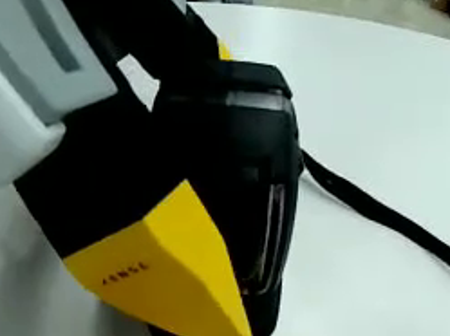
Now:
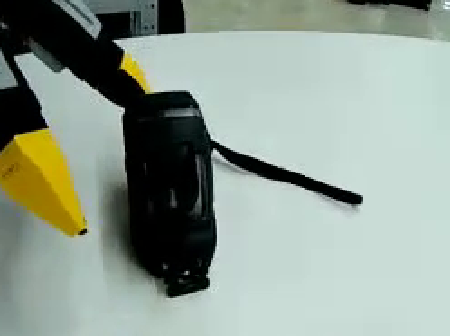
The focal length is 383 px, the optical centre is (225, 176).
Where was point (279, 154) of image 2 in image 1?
[386, 191]
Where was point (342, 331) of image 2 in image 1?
out of view
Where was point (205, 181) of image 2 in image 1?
[287, 234]
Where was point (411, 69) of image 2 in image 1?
out of view
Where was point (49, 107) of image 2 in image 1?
hidden
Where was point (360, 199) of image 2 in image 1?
out of view
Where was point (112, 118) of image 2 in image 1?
hidden
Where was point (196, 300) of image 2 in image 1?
out of view
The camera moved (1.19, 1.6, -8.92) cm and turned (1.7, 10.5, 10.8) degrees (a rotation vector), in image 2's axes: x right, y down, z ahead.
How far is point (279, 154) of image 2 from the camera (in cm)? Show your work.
Same point in image 1: (386, 191)
Lens distortion: too large to triangulate
Depth ~ 32.2 cm
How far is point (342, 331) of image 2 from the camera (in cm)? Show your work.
Same point in image 1: out of view, so can't triangulate
Depth ~ 19.6 cm
